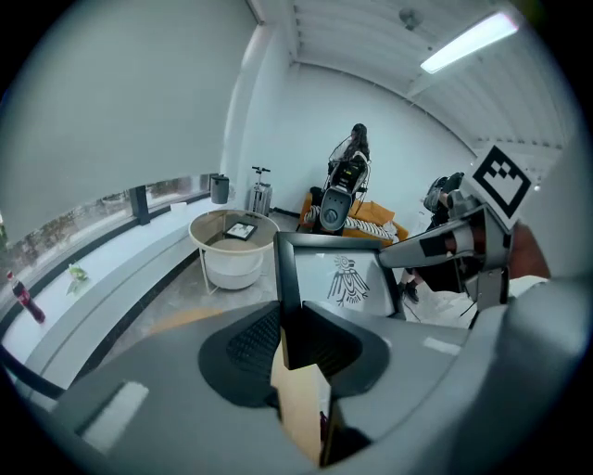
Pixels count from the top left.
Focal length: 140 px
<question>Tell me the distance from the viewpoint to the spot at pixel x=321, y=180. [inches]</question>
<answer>It's 93.3 inches away.</answer>
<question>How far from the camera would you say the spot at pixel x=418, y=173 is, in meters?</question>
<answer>That's 2.014 meters.</answer>
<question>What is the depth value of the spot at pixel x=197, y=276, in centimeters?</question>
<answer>It's roughly 99.7 centimeters from the lens.</answer>
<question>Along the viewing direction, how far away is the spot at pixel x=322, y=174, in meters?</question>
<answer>I'd say 2.322 meters.</answer>
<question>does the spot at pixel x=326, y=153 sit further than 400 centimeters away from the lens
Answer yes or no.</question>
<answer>no</answer>
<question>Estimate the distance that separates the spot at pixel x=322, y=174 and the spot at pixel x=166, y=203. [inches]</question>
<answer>Just about 89.2 inches.</answer>
